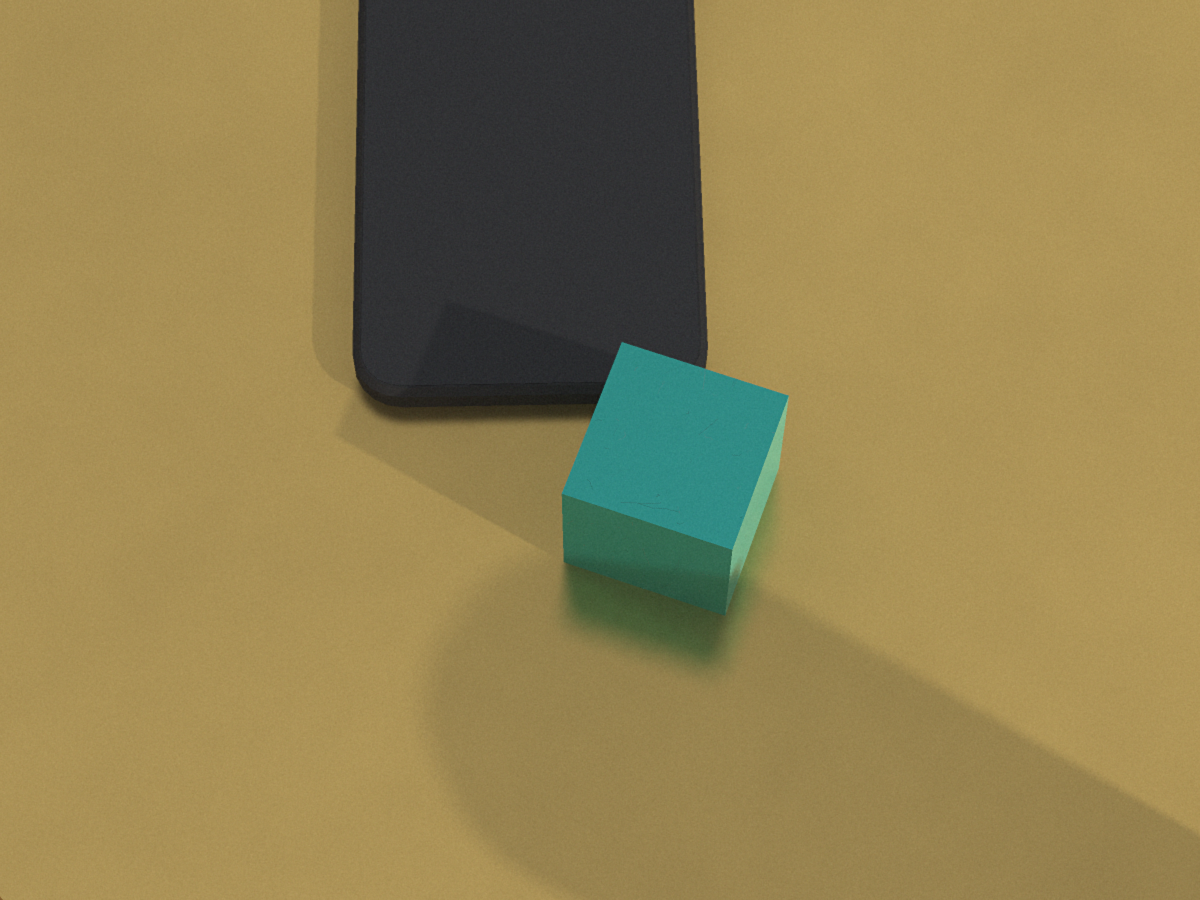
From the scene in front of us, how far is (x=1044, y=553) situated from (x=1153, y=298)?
0.067 m

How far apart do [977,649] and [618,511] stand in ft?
0.278

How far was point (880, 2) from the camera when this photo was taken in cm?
66.2

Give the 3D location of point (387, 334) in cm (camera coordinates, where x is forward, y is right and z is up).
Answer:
(61.7, -4.6, 2.5)

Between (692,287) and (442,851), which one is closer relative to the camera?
(442,851)

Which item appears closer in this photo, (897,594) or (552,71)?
(897,594)

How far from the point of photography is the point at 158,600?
600 millimetres

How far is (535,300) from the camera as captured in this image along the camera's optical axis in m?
0.620

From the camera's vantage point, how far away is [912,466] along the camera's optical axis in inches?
24.13

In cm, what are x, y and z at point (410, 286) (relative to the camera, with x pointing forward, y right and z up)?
(62.2, -4.1, 3.6)

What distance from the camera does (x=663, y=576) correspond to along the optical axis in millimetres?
591

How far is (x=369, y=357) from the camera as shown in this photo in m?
0.615

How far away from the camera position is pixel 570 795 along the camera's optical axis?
22.93 inches

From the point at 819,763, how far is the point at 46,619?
0.538 feet

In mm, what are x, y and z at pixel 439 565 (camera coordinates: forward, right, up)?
(603, -34, -24)

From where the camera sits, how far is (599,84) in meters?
0.643

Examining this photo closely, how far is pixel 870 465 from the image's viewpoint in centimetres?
61.3

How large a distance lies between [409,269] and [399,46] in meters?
0.057

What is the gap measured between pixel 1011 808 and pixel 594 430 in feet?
0.376

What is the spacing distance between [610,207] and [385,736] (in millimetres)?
129

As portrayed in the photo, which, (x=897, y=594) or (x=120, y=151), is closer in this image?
(x=897, y=594)
